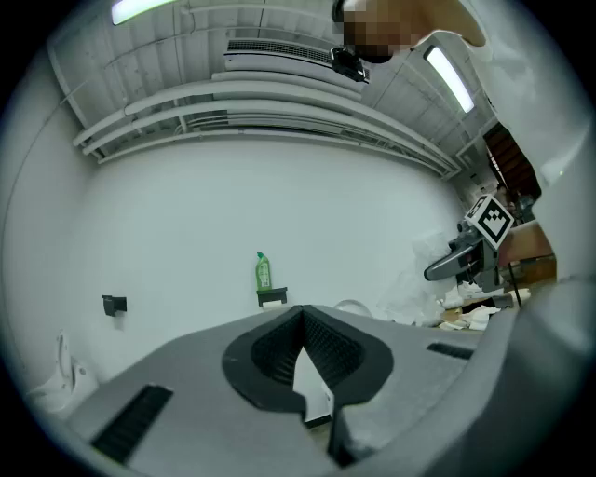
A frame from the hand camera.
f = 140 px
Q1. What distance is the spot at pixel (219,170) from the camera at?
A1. Maybe 100 cm.

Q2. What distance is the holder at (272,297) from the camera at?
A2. Maybe 80 cm.

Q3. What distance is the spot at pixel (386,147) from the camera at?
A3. Maybe 161 cm.

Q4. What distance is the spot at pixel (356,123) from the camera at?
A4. Maybe 122 cm.

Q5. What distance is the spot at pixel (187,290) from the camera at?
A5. Maybe 70 cm.

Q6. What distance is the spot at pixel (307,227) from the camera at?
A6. Maybe 101 cm.

